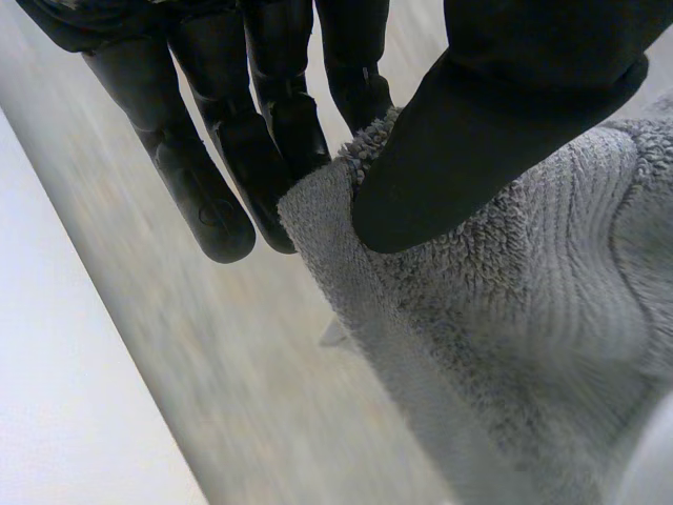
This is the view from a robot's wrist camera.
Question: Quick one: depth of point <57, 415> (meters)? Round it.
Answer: about 0.44 meters

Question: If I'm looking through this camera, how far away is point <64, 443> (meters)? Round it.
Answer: about 0.43 meters

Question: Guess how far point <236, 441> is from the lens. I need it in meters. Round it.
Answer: about 0.58 meters

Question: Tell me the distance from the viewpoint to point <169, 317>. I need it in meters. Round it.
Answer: about 0.59 meters

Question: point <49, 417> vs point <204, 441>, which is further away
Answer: point <204, 441>

